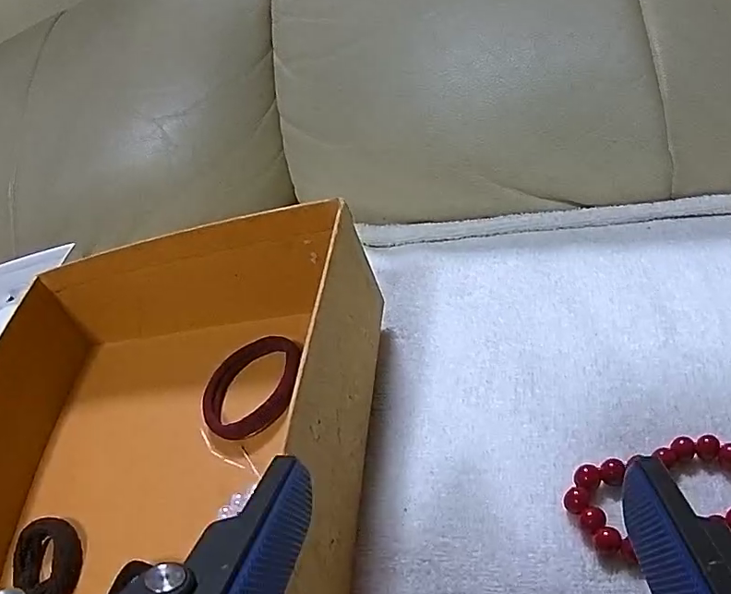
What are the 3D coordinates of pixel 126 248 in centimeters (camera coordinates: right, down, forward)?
(-12.3, -2.5, 27.1)

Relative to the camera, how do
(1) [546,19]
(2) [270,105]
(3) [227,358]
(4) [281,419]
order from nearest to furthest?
(4) [281,419] < (3) [227,358] < (1) [546,19] < (2) [270,105]

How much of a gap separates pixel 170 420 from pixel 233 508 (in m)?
0.067

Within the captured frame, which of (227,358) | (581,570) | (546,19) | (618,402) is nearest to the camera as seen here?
(581,570)

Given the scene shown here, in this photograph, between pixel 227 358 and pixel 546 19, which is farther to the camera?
pixel 546 19

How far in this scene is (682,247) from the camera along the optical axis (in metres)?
0.264

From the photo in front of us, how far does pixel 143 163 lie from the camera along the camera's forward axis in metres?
0.389

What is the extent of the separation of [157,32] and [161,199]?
5.41 inches

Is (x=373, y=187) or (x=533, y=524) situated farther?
(x=373, y=187)

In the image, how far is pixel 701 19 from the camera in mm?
256

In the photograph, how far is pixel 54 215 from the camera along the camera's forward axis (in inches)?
15.83

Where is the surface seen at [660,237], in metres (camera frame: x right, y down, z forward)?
(0.158, -0.033, 0.275)

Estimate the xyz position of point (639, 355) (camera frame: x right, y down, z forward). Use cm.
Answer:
(11.4, 2.4, 21.6)

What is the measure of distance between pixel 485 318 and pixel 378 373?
57 millimetres

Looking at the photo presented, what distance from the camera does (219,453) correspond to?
0.759 feet

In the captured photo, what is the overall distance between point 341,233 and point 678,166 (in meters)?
0.200

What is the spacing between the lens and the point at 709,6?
25.3 centimetres

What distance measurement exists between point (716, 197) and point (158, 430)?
1.064 feet

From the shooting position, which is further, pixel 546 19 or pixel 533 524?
pixel 546 19

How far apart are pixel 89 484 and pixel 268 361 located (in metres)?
0.109

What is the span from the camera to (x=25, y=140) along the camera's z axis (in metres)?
0.411

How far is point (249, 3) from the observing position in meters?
0.389

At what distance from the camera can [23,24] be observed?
1.629 feet
